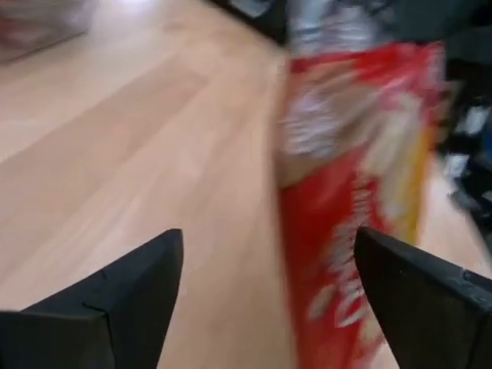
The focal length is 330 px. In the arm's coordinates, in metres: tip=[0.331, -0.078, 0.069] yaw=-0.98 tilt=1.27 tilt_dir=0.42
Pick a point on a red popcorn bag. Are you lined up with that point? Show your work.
Red popcorn bag: at (355, 124)
Going straight down, the gripper lands at: (177, 346)
Offset right in the picture ≈ 0.012 m
Offset up in the picture ≈ 0.029 m
Picture right, in the arm's axes = (cos(yaw), sin(yaw)) = (cos(-0.98), sin(-0.98)) = (0.557, -0.830)
Picture up, in the arm's axes = (-sin(yaw), cos(yaw)) = (0.830, 0.557)
Move = offset right × picture right + offset up × picture up = 0.012 × (0.557, -0.830) + 0.029 × (0.830, 0.557) = (0.031, 0.006) m
New position = tip + move = (0.331, -0.078) + (0.031, 0.006) = (0.362, -0.072) m
Length of the move = √(0.031² + 0.006²) = 0.032 m
Lined up (within 0.02 m)? 0.032 ≥ 0.02, so no
